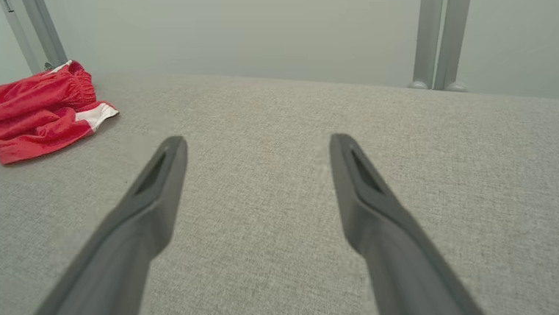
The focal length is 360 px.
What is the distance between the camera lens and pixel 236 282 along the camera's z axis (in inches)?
9.18

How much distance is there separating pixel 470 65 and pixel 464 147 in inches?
16.70

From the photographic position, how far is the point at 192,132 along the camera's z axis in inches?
14.75

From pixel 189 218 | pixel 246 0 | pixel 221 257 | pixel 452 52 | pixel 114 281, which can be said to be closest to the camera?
pixel 114 281

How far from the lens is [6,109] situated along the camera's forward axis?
36.0cm

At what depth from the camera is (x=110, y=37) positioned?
90.6cm

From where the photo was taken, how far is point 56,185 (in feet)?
1.066

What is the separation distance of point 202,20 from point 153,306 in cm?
69.8

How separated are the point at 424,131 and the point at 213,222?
8.20 inches

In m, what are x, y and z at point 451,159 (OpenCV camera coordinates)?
(0.138, 0.001, 0.309)

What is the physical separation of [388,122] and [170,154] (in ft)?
0.980

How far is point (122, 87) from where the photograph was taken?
1.638ft

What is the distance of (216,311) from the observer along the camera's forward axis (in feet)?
0.724

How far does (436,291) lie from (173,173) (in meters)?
0.064

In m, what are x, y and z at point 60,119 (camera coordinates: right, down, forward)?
(-0.241, -0.040, 0.376)

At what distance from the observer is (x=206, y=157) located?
334mm

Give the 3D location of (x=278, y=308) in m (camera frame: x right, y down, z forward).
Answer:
(-0.001, 0.086, 0.219)

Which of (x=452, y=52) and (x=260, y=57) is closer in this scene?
(x=452, y=52)

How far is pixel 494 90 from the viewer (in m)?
0.679

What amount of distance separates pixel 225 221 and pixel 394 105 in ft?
0.741

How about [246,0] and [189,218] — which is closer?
[189,218]

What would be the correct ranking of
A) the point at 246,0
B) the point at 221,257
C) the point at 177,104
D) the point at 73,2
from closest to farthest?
the point at 221,257
the point at 177,104
the point at 246,0
the point at 73,2

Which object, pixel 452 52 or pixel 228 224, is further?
pixel 452 52
